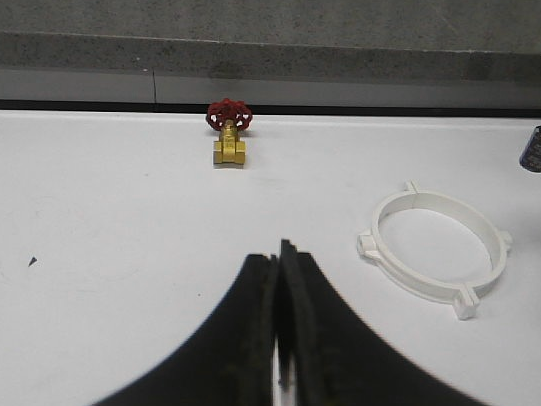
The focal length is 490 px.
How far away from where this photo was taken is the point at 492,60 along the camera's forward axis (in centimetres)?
57.4

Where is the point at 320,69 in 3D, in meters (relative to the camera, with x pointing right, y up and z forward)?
(0.059, 0.157, 0.567)

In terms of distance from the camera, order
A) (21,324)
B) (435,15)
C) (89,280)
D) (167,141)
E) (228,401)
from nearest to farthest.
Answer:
(228,401) < (21,324) < (89,280) < (167,141) < (435,15)

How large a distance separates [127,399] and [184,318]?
1.103 ft

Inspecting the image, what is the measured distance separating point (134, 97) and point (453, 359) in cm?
44.3

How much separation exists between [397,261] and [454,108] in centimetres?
30.6

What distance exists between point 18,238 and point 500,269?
419 mm

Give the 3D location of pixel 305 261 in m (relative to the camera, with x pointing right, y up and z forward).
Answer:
(0.008, -0.014, 0.116)

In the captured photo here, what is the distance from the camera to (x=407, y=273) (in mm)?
417

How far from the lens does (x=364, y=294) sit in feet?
1.373

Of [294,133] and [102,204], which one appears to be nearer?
[102,204]

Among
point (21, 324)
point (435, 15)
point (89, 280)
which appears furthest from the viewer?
point (435, 15)

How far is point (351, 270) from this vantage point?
437mm

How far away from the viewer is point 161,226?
1.504 feet

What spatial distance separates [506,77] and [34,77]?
55.9 centimetres

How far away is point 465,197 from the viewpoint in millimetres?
520

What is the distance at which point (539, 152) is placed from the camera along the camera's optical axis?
0.535 m

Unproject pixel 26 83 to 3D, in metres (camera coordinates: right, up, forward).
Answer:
(-0.280, 0.138, 0.564)

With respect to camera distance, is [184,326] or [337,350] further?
[184,326]

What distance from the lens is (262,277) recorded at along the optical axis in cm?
10.9

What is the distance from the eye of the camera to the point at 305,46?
0.546m

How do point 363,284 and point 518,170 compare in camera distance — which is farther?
point 518,170

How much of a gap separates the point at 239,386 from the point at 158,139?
51.4cm
